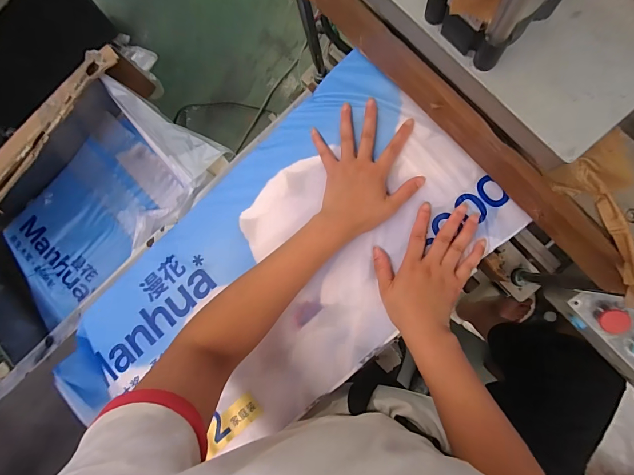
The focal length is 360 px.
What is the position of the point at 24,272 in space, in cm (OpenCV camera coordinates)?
(-67.2, 8.0, 81.1)

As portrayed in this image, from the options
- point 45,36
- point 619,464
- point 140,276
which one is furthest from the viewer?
point 45,36

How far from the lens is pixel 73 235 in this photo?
819 mm

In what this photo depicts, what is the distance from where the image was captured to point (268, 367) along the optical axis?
466 mm

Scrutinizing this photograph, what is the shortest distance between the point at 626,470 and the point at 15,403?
5.029 ft

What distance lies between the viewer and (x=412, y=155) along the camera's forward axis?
0.459 meters

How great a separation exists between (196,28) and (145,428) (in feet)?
5.990

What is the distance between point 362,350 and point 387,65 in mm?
340

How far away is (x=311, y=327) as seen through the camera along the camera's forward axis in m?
0.467

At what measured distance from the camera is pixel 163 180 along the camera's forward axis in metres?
0.792

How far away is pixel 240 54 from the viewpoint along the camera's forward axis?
5.247 feet

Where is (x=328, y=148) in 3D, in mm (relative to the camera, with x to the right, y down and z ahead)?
(15, -117, 471)

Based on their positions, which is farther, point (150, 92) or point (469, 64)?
point (150, 92)

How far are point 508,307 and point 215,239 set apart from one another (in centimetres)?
95.7

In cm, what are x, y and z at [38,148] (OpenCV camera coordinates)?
(-49.4, -15.7, 63.0)

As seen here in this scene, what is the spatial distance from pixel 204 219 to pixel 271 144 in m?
0.140

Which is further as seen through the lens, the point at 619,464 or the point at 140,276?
the point at 619,464

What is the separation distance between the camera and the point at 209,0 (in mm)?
1612

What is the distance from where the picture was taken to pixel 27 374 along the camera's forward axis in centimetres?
66.2

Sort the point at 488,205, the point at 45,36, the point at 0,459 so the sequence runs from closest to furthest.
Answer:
the point at 488,205 → the point at 0,459 → the point at 45,36

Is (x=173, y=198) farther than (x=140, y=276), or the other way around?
(x=173, y=198)

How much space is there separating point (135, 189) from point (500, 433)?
0.816 m

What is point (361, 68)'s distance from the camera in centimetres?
46.4
